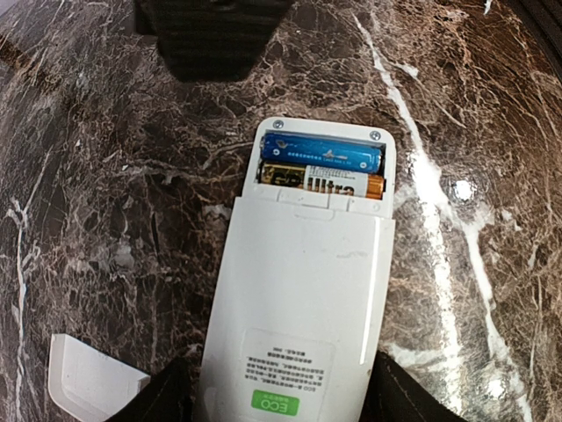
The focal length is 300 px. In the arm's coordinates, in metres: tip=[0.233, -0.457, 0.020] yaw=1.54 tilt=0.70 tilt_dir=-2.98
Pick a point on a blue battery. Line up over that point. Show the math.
Blue battery: pixel (282, 147)
Spot straight below the gripper: (280, 371)
Error right in the picture ≈ 0.003 m
Error up in the picture ≈ 0.079 m
Picture right, in the arm's axes = (cos(yaw), sin(yaw)) = (cos(1.54), sin(1.54)) = (0.031, 1.000)
Picture up, in the arm's axes = (-sin(yaw), cos(yaw)) = (-1.000, 0.031)
Move = error right × picture right + error up × picture up = 0.003 × (0.031, 1.000) + 0.079 × (-1.000, 0.031) = (-0.079, 0.005) m
Target = tip + move = (0.233, -0.457) + (-0.079, 0.005) = (0.154, -0.452) m
Distance to move = √((-0.079)² + 0.005²) = 0.079 m
Lined up already (within 0.02 m)? 0.079 ≥ 0.02, so no
